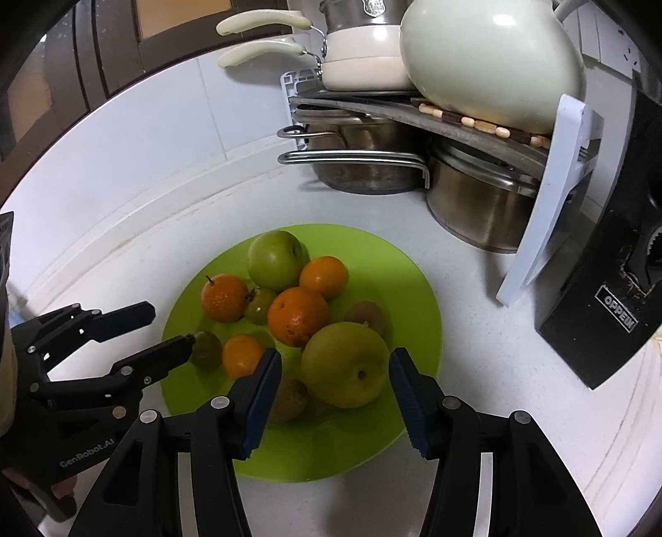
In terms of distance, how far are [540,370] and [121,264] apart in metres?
0.538

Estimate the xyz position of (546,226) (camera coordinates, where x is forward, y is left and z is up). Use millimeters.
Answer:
(106, -123, 26)

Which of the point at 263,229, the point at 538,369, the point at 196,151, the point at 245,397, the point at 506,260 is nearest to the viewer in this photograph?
the point at 245,397

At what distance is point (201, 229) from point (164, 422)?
0.312m

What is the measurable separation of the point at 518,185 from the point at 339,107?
19.8 cm

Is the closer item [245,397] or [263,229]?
[245,397]

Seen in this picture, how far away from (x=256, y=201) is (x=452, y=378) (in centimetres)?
33.4

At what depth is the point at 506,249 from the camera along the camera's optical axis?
0.220 meters

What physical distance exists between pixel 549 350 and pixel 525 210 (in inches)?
4.96

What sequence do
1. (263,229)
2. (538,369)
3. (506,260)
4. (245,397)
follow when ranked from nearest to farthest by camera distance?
(245,397) → (538,369) → (506,260) → (263,229)

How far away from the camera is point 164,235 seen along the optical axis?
34.0 centimetres

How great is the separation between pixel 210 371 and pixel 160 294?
0.140 meters

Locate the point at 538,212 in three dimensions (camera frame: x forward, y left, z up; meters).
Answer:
(0.107, -0.117, 0.034)

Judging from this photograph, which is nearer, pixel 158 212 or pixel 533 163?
pixel 533 163

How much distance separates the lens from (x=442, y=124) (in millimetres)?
146

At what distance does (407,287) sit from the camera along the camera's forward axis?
189 mm

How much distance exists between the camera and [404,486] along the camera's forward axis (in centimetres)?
10.5

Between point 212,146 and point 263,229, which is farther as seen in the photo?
point 212,146

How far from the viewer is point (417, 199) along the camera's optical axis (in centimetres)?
30.9

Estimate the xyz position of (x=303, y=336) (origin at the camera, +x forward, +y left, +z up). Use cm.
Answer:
(15.8, 1.8, -4.3)

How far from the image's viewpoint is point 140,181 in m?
0.328

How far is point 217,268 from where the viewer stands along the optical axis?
0.234m

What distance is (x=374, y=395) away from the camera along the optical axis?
127 mm
